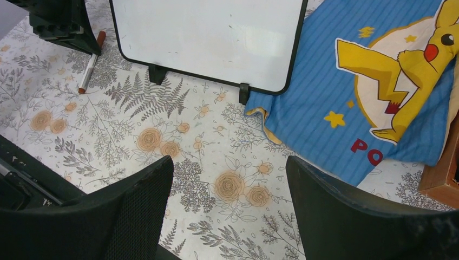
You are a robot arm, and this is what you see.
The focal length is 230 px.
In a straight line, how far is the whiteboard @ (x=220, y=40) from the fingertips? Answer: ~227 millimetres.
